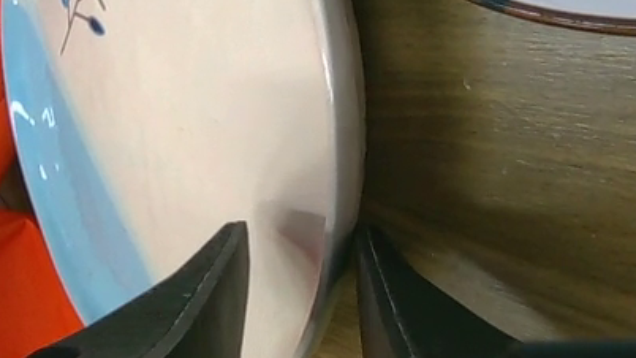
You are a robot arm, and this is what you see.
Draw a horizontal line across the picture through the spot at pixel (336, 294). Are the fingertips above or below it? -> Above
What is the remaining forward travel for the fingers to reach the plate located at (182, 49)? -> Approx. 6.5cm
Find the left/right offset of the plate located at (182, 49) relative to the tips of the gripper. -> 3.7cm to the left
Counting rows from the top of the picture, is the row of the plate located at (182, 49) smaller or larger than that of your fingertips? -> Smaller
